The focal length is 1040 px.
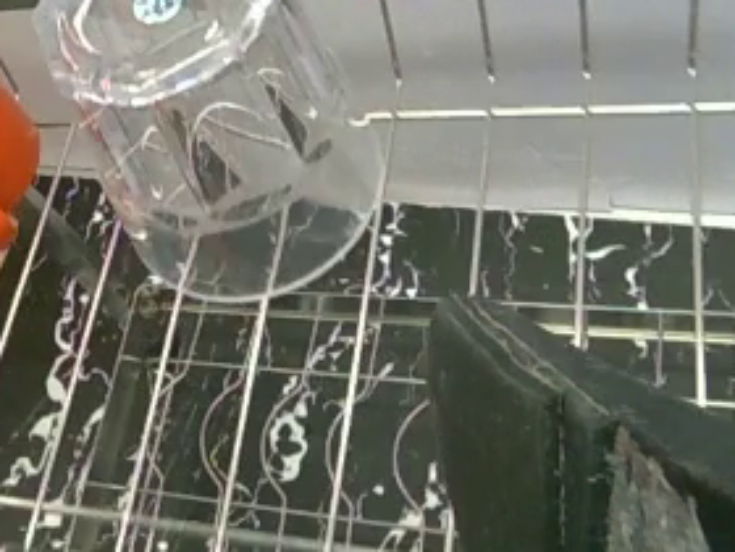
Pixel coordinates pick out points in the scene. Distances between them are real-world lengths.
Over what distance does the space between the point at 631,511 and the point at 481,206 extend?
0.58 m

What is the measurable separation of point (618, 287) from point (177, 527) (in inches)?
11.90

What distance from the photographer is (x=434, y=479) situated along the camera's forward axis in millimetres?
622

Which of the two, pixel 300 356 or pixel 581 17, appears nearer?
pixel 581 17

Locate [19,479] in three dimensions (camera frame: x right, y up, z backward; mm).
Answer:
(-231, -136, -672)

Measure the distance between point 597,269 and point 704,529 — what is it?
59.5 centimetres

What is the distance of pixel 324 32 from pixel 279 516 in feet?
0.95

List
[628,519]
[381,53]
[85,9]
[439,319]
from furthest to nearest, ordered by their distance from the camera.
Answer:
[381,53] > [85,9] > [439,319] > [628,519]

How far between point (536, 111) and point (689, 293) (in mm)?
141

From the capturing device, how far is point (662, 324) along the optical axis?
0.64 metres

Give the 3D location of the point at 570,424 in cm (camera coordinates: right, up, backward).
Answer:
(1.9, -1.4, -10.5)

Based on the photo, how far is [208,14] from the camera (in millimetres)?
247

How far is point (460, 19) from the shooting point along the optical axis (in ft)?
1.91

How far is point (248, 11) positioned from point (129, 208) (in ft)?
0.23

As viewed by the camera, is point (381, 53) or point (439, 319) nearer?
point (439, 319)

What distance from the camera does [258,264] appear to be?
298 mm

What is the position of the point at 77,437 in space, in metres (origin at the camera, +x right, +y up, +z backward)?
(-0.193, -0.108, -0.678)

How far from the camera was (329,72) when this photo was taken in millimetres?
289

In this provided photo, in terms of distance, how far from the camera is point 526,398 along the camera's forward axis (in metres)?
0.12

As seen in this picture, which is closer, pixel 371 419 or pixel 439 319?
pixel 439 319

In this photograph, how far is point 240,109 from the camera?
10.03 inches

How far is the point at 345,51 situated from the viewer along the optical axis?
24.52 inches

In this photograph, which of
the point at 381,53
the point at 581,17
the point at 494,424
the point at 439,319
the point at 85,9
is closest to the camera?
the point at 494,424
